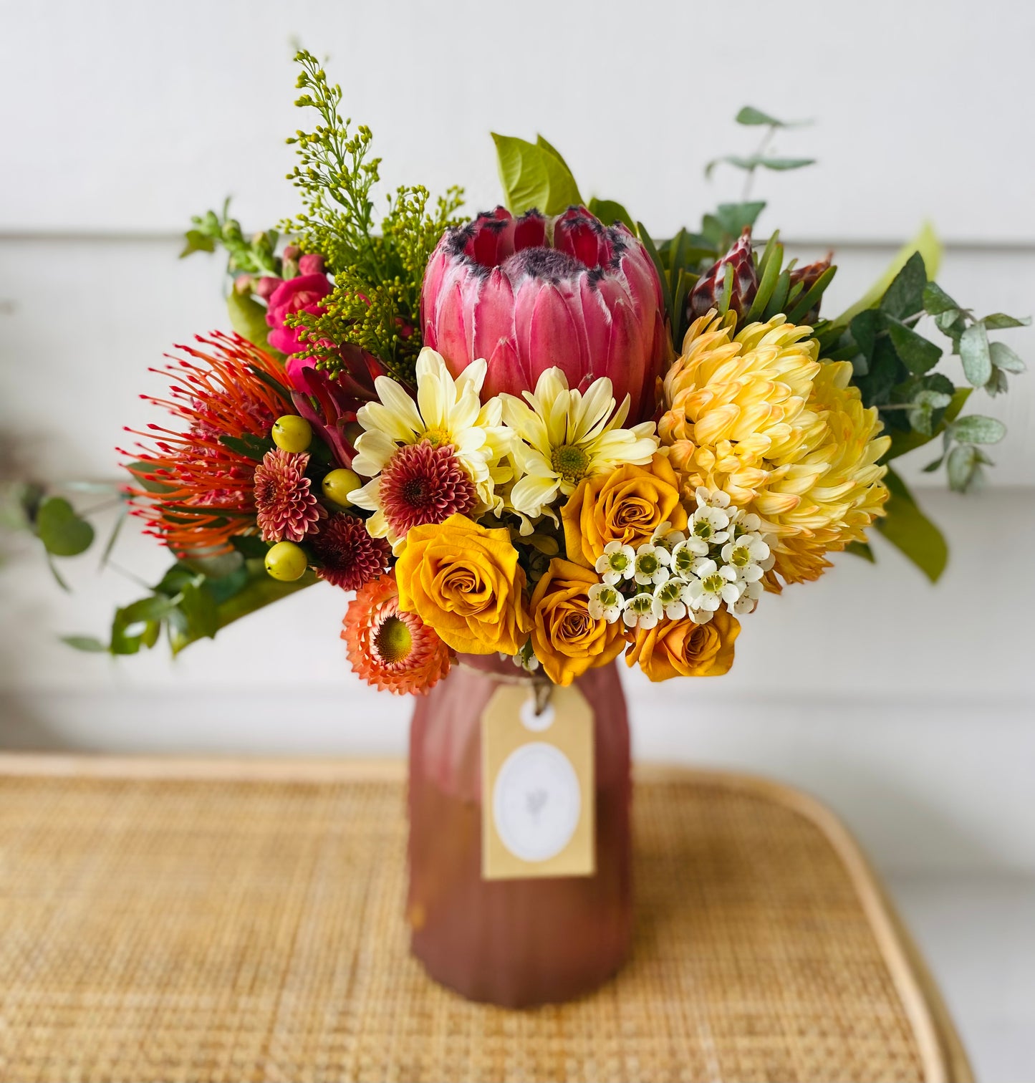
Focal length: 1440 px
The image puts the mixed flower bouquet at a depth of 45.0 centimeters.
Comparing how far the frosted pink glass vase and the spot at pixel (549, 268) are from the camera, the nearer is the spot at pixel (549, 268).
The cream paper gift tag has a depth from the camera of 56.5 centimeters.
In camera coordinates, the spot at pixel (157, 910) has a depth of 66.3 centimeters.
